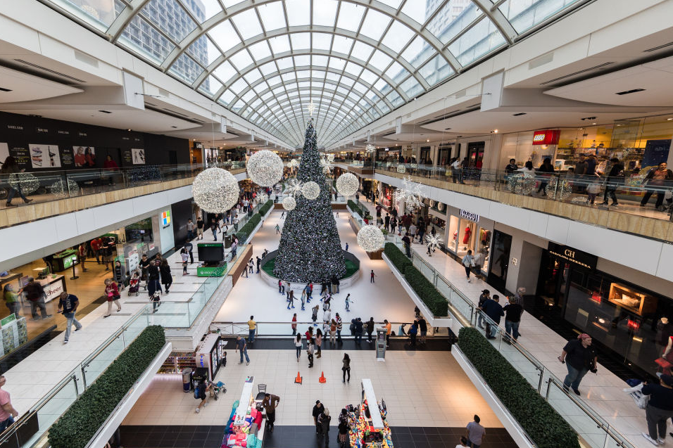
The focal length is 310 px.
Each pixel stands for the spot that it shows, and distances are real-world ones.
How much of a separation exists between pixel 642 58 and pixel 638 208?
2917mm

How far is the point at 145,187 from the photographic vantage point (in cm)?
1233

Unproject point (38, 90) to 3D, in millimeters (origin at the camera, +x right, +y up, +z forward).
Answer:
(-7834, 3517, 7327)

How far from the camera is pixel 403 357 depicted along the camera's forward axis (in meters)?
12.6

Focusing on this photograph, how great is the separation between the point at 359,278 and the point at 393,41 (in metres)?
13.7

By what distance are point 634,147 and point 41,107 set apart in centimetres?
1905

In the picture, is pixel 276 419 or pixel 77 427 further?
pixel 276 419

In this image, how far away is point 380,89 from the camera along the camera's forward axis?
2341cm

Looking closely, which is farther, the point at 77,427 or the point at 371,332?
the point at 371,332

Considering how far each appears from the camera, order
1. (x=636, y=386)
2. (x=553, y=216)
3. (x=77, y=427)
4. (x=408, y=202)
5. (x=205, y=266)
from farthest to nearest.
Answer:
(x=408, y=202) → (x=205, y=266) → (x=553, y=216) → (x=636, y=386) → (x=77, y=427)

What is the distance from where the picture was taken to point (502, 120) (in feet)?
41.7

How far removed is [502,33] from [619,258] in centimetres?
785

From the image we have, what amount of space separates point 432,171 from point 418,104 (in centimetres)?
439

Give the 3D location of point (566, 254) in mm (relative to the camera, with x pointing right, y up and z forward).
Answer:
(7308, -914, 10705)

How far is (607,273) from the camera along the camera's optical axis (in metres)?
9.47

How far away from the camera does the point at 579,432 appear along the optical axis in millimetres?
5834

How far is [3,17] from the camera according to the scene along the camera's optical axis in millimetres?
4956

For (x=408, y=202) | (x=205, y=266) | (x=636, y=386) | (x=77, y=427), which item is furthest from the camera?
(x=408, y=202)

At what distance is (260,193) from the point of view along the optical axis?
1341 inches

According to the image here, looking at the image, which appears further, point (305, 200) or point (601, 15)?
point (305, 200)

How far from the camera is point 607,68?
7117 mm

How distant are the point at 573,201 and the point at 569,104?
10.7ft

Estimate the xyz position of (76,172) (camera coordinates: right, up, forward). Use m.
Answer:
(-7.53, 1.50, 8.28)
